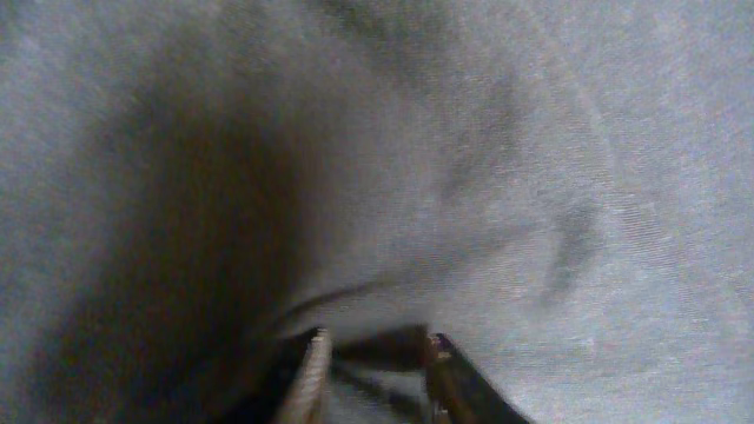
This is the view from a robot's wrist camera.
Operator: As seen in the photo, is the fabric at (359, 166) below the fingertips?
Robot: No.
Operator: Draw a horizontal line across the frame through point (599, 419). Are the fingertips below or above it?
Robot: The fingertips appear above point (599, 419) in the frame.
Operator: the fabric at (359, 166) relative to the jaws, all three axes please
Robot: Go 0.2 in to the left, 1.6 in up and 0.9 in forward.
